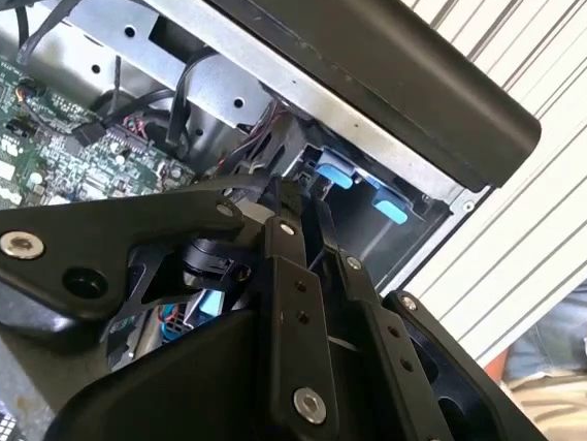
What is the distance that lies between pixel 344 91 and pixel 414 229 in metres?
0.08

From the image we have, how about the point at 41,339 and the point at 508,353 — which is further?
the point at 508,353

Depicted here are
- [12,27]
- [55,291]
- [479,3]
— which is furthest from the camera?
[479,3]

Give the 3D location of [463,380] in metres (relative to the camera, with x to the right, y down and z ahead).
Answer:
(0.040, 0.037, 0.095)

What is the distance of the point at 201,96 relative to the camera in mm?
211

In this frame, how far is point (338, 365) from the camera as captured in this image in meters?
0.08

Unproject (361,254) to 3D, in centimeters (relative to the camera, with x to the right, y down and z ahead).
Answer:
(3.8, 1.9, 23.2)

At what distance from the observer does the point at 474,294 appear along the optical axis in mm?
413

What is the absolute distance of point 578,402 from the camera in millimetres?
629

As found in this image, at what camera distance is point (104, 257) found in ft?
0.24

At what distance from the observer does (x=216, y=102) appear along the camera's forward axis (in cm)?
21.4

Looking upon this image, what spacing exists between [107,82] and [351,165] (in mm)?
208

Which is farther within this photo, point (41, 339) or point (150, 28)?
point (150, 28)

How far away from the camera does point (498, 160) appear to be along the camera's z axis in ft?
0.54

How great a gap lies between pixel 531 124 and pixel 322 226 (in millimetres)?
96

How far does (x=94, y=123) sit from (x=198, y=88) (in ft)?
0.33

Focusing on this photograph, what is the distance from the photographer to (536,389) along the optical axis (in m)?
0.65

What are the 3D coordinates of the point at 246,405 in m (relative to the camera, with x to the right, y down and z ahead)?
(-0.008, 0.031, 0.067)

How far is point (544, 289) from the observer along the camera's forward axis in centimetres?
42.0

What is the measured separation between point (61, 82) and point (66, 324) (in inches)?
11.09

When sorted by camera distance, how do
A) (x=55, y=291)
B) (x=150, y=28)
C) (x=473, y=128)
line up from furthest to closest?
(x=150, y=28) > (x=473, y=128) > (x=55, y=291)

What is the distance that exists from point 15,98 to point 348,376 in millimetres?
303

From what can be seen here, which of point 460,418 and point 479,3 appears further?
point 479,3
